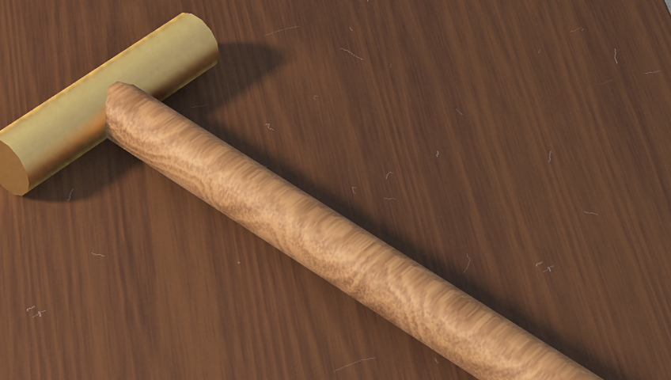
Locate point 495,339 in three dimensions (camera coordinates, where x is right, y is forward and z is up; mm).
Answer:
(58, 740, -54)

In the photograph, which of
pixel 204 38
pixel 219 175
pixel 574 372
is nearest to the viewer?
pixel 574 372

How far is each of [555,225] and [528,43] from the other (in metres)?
0.12

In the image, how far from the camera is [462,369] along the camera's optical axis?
2.501ft

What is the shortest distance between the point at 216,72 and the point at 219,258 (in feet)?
0.37

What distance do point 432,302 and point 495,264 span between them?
5.8cm

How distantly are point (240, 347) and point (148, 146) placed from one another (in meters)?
0.10

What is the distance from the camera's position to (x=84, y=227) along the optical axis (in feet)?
2.66

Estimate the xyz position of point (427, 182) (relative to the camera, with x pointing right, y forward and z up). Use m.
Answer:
(0.038, 0.836, 0.003)

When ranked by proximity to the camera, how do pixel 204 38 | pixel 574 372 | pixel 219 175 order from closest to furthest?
pixel 574 372 < pixel 219 175 < pixel 204 38

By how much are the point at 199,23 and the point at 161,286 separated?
5.24 inches

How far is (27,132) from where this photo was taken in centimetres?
81.0

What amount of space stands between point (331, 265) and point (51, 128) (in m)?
0.13

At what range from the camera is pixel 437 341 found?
0.75 metres

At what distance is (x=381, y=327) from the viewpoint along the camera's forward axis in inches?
30.56

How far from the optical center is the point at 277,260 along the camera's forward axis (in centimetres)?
80.0

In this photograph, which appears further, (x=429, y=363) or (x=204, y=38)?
(x=204, y=38)

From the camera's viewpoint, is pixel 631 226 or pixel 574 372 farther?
pixel 631 226

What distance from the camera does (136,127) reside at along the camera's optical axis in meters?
0.82

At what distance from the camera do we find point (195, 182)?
2.650 feet

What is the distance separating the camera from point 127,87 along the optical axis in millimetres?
834

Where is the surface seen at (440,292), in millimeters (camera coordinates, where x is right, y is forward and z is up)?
(39, 755, -38)
